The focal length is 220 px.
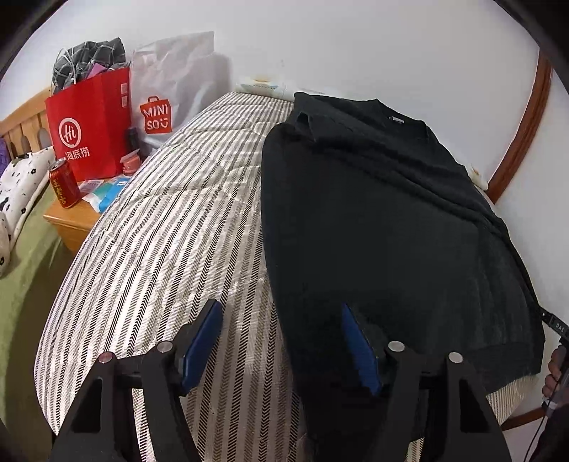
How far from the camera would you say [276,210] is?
6.97 inches

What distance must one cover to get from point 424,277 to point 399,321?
6.0cm

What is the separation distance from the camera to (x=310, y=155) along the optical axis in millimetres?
244

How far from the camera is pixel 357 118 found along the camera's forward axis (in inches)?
16.41

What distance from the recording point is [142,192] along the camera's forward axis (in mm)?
166

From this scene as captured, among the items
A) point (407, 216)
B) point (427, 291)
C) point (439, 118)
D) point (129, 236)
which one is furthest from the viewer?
point (439, 118)

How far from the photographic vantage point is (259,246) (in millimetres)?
157

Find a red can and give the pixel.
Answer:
[64, 183]

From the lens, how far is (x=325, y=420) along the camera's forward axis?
9.1 cm

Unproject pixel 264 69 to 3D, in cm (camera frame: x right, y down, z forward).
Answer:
(-4.1, -44.6, 41.7)

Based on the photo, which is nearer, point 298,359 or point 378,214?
point 298,359

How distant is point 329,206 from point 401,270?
89 mm

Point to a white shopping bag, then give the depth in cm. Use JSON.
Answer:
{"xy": [174, 82], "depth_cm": 33.6}

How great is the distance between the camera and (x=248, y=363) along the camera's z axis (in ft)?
0.349

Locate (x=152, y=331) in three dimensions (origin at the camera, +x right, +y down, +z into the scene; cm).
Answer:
(-7.2, 4.8, 10.2)

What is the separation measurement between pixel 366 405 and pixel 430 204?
10.87 inches

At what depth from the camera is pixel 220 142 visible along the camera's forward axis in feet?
0.814

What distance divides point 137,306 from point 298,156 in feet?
0.714

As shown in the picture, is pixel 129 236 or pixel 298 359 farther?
pixel 129 236

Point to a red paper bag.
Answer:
[89,132]

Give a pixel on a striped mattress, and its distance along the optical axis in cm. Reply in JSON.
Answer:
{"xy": [171, 227], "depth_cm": 15.0}

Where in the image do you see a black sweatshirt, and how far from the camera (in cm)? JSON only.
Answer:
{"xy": [373, 220], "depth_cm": 20.1}
